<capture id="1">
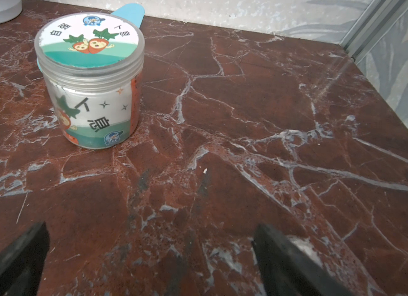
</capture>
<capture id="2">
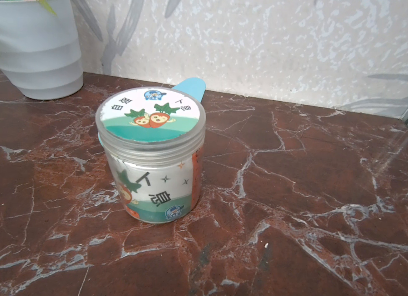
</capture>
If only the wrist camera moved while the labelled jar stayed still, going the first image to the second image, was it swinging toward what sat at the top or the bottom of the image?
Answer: the top
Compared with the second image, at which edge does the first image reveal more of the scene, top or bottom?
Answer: bottom
